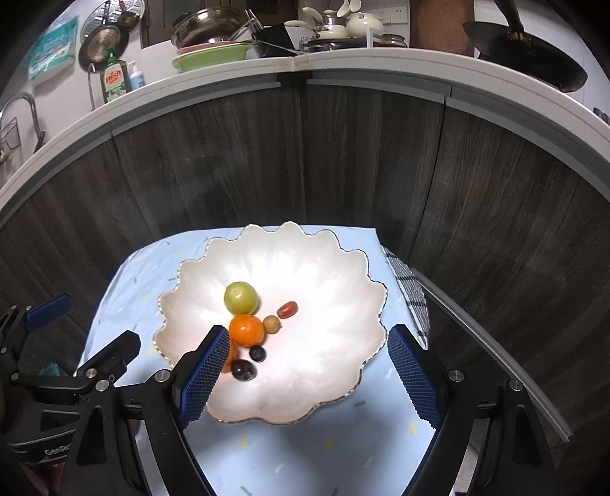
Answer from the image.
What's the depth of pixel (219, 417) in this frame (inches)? The camera is 6.7 in from pixel (219, 417).
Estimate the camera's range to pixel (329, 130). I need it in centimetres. Roughly 45.7 cm from the viewpoint.
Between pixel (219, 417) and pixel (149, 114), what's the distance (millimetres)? I'd say 523 mm.
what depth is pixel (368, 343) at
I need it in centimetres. Its depth is about 23.6 cm.
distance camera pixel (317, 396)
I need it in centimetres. About 20.5 cm.
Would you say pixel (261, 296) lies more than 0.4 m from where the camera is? No.
